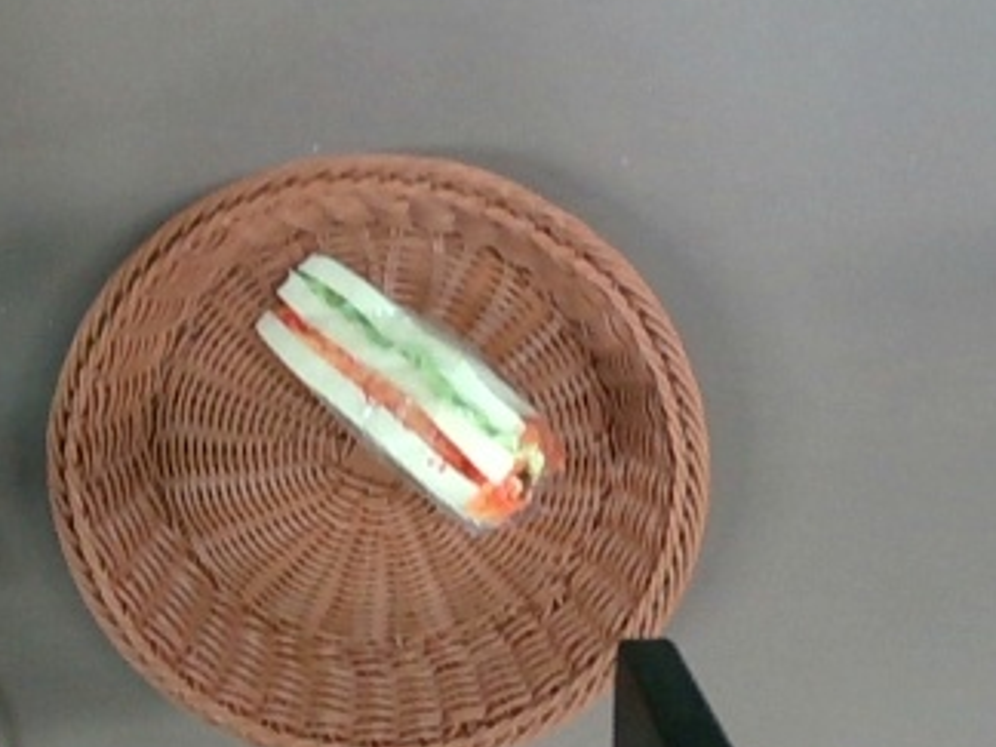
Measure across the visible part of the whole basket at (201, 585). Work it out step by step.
True size ≈ 29.1 cm
Edge pixels: (47, 462), (708, 462)
Size in the image = 708 - 47 = 661 px
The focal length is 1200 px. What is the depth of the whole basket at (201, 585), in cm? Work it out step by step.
Depth = focal length · true size / size in the image = 1200 · 29.1 / 661 = 52.8 cm
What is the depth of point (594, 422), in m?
0.56
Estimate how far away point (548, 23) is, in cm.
53.4
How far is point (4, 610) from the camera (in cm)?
60.4
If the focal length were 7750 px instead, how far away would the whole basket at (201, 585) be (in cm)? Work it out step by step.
Depth = focal length · true size / size in the image = 7750 · 29.1 / 661 = 341.2 cm
